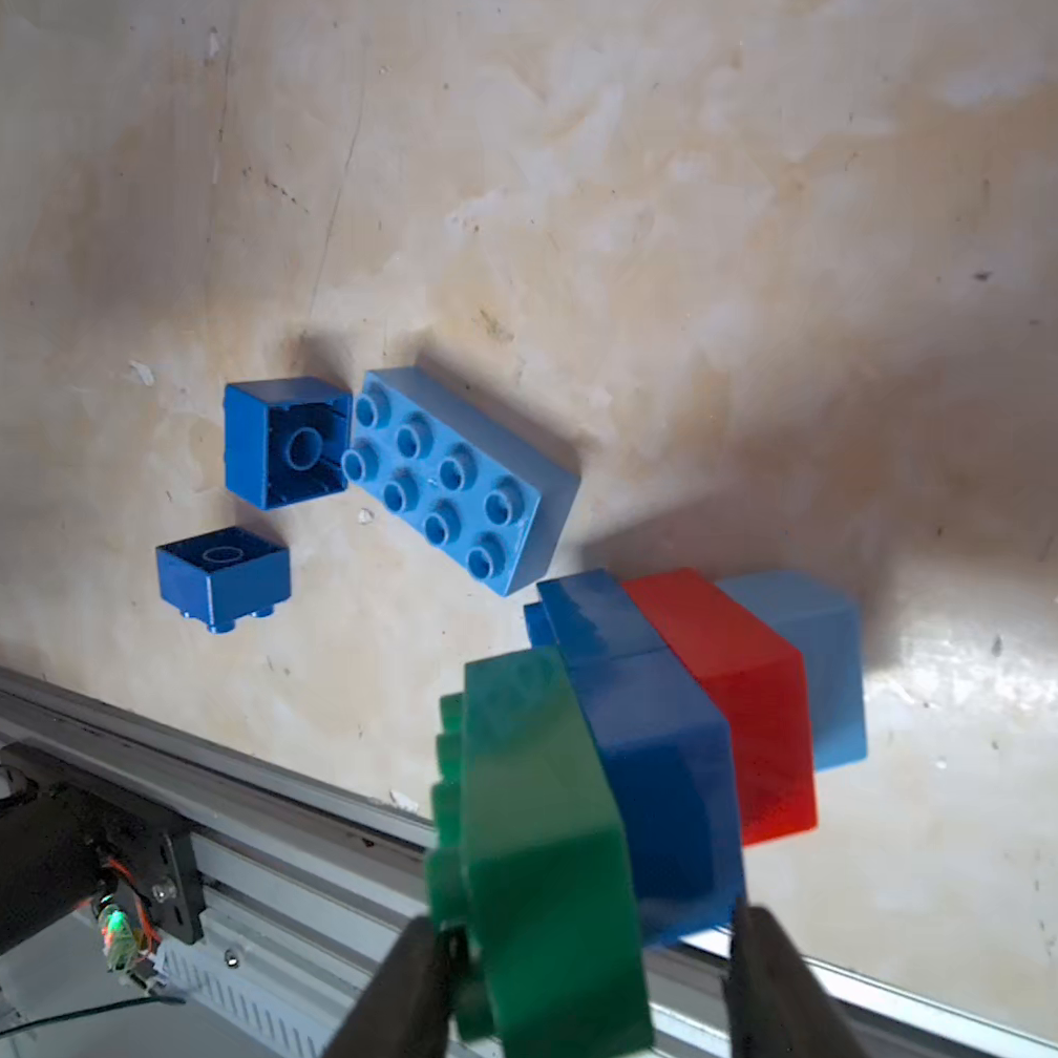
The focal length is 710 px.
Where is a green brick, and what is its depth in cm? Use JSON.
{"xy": [530, 869], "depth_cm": 8.3}
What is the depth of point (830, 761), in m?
0.15
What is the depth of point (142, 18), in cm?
23.5
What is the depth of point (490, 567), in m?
0.18
